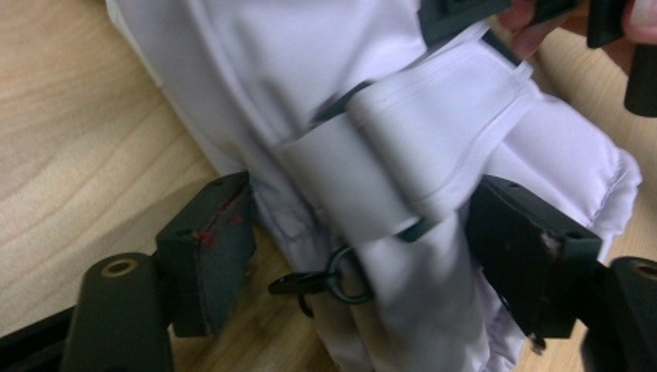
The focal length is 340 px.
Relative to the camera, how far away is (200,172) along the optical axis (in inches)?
4.09

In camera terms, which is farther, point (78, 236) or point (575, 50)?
point (575, 50)

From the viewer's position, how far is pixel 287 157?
0.267 ft

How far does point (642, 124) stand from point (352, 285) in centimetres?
28.5

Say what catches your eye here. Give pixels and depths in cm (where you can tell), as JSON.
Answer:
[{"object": "lilac cuff strap", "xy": [403, 155], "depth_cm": 8.4}, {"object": "small black clip ring", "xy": [333, 279]}]

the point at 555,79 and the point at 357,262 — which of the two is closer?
the point at 357,262

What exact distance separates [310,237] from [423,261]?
0.030 meters

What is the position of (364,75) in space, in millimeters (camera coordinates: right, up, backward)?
(11, 31, -94)

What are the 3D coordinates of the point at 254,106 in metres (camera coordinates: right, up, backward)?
(-0.019, 0.020, -0.087)

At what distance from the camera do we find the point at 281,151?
8.2 centimetres

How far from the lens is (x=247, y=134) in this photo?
3.39 inches

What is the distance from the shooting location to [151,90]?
0.105 meters

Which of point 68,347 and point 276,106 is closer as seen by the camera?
point 68,347

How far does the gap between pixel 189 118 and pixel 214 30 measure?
34mm

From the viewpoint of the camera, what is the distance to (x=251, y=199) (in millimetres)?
90

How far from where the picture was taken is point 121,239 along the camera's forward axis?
0.296 feet

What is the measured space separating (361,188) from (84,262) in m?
0.073

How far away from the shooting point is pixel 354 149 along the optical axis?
0.258ft
